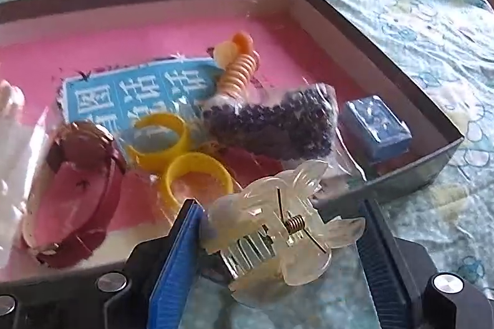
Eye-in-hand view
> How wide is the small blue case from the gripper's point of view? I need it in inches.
Probably around 1.7 inches.
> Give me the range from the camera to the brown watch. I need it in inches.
About 6.7 inches from the camera.
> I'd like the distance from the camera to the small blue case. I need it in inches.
Around 8.9 inches.
